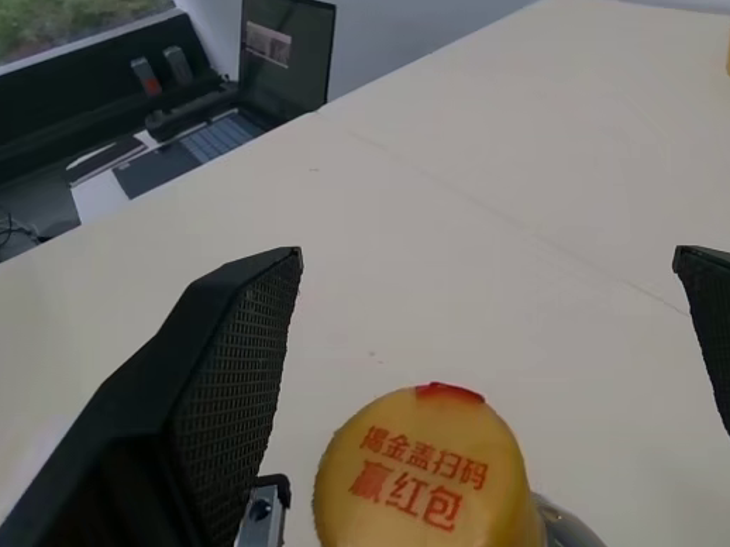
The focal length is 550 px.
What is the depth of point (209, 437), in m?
0.064
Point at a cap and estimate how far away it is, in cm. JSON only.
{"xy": [427, 475], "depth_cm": 8.4}
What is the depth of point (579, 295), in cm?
33.8
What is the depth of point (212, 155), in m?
0.851
